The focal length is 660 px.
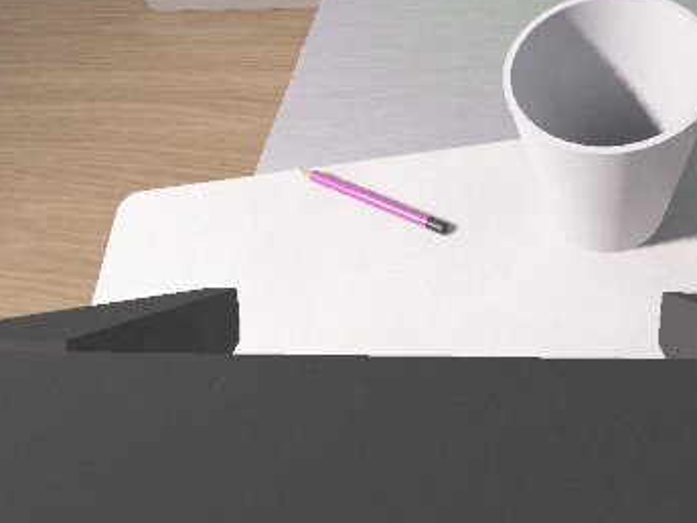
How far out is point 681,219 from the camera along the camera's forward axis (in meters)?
0.310

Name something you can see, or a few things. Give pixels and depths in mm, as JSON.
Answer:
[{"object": "pen", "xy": [377, 201], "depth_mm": 369}, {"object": "cup", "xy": [610, 98], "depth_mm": 299}]

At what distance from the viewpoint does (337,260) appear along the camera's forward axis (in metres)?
0.369

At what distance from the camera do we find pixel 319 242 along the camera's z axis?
379mm

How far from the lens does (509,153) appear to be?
36.2 cm

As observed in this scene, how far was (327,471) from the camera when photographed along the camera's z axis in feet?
0.169
